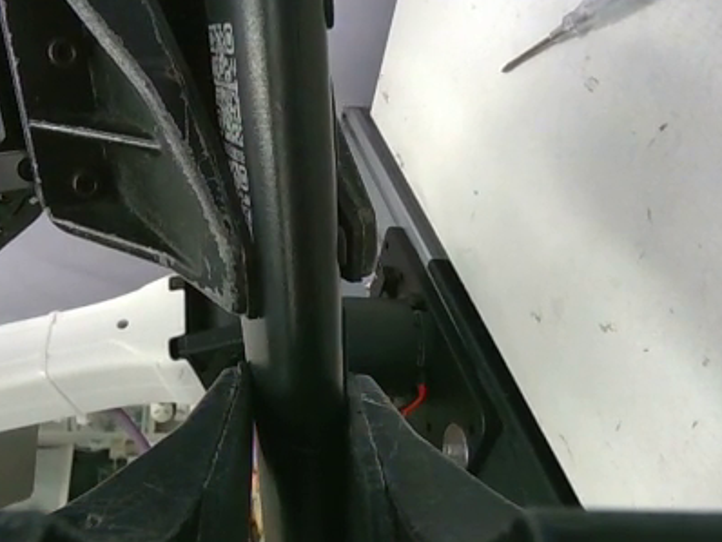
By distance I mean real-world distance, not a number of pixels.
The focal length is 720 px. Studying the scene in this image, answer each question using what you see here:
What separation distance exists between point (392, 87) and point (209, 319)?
0.26 meters

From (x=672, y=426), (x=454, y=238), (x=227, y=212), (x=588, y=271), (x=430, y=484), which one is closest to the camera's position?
(x=430, y=484)

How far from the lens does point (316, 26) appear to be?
10.0 centimetres

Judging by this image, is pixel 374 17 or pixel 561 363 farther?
pixel 374 17

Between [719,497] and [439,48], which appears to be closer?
[719,497]

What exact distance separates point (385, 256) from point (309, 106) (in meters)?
0.42

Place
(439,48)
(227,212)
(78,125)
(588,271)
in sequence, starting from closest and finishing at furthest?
(227,212), (78,125), (588,271), (439,48)

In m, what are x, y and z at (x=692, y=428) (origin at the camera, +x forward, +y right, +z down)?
(0.244, 0.111, 0.053)

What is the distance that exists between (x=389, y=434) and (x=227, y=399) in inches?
1.23

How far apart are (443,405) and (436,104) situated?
19.5cm

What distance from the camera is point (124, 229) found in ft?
0.50

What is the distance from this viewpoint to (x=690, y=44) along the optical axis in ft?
0.85

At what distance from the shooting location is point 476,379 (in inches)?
15.23

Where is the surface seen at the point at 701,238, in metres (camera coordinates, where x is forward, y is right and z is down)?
(0.247, 0.114, -0.011)

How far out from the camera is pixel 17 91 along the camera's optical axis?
16.1 cm

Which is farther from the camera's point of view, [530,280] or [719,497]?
[530,280]

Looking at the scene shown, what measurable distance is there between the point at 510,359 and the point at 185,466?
11.38 inches

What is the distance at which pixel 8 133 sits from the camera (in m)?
0.17

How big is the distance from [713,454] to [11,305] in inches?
25.68

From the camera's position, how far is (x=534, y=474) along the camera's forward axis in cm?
33.4

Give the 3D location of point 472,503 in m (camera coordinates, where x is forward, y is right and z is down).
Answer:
(0.081, 0.013, 0.027)

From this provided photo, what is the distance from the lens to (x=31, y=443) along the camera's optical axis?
3.433 ft

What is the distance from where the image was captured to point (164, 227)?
14.5 centimetres
